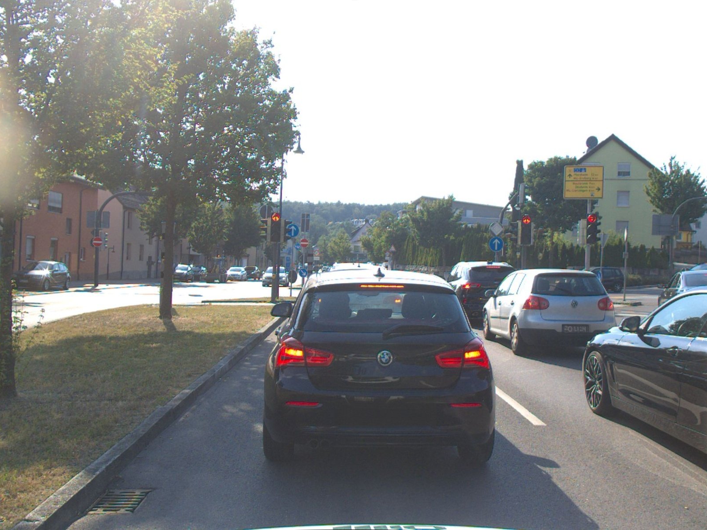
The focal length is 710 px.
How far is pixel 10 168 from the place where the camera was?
22.5 feet

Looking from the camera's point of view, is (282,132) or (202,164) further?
(282,132)

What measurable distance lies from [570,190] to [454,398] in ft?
82.5

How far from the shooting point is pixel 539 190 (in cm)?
5319

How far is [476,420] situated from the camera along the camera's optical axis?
4.83 m

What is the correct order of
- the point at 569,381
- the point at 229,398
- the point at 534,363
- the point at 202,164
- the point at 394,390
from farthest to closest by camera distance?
the point at 202,164 > the point at 534,363 > the point at 569,381 > the point at 229,398 > the point at 394,390

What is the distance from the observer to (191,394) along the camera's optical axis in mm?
7624

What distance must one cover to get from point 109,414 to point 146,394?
3.18 ft

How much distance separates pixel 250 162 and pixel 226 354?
6.31 meters

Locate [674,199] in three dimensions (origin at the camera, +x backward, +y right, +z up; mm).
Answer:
(-58140, 26119, 5082)

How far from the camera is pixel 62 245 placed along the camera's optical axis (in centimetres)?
4938

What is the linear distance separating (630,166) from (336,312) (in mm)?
69637

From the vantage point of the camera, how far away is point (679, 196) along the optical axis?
184ft

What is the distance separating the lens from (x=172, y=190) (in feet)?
51.4

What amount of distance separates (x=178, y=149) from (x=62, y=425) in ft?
33.6

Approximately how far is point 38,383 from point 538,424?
5.39 m

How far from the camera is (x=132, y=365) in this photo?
959cm

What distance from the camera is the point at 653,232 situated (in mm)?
54945

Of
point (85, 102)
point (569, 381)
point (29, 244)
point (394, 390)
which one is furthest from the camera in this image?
point (29, 244)

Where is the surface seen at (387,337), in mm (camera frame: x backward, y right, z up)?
(-4922, 236, -478)

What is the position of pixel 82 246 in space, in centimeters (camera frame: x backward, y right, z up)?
(-5310, -2017, 130)

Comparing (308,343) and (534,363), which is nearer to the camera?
(308,343)

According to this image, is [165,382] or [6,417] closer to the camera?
[6,417]
